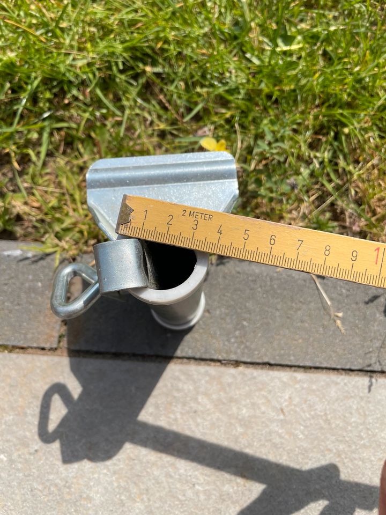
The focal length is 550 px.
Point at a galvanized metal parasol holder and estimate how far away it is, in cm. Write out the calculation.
Location: (144, 258)
Opposite edges: (72, 317), (197, 153)
Size in the image = sqrt((197 - 72)^2 + (317 - 153)^2) = 206 px
True size ≈ 8.7 cm
Distance from the camera = focal length * true size / size in the image = 550 * 8.7 / 206 = 23.2 cm
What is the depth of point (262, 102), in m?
0.309
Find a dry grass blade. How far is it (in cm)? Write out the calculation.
Location: (329, 306)
Opposite edges: (311, 273), (344, 333)
Size in the image = sqrt((344 - 311)^2 + (333 - 273)^2) = 68 px
True size ≈ 3.6 cm
Distance from the camera = focal length * true size / size in the image = 550 * 3.6 / 68 = 29.1 cm
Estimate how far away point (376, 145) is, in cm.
30.7
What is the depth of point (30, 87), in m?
0.306
